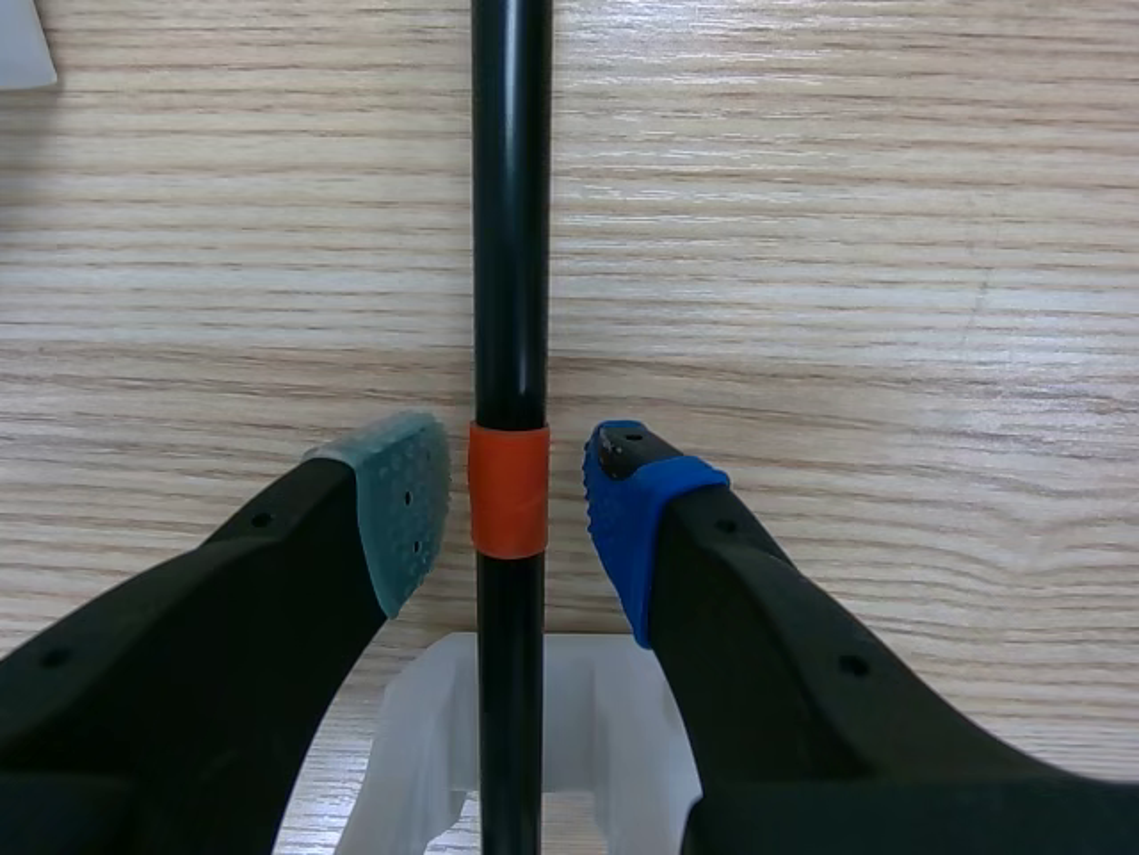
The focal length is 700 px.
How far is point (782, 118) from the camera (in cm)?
11.8
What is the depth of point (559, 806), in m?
0.171
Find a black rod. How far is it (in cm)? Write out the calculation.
Location: (511, 248)
Edge pixels: (472, 427), (547, 427)
Apparent size = 547 - 472 = 75 px
Physical size ~ 1.1 cm
Depth = focal length * physical size / apparent size = 700 * 1.1 / 75 = 10.3 cm
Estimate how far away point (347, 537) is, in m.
0.092
